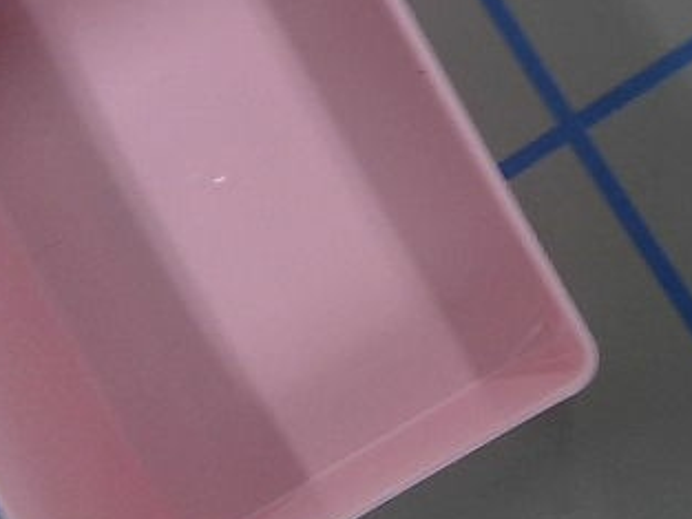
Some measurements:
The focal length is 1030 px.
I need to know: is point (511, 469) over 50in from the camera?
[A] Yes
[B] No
B
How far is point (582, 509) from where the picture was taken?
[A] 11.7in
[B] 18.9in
B
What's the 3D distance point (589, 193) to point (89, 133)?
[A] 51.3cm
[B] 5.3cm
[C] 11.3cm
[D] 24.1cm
D
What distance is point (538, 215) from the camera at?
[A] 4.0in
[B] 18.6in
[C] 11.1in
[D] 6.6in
B
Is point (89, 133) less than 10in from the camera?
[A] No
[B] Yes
A
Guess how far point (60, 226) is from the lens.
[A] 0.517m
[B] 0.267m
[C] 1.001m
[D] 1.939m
A
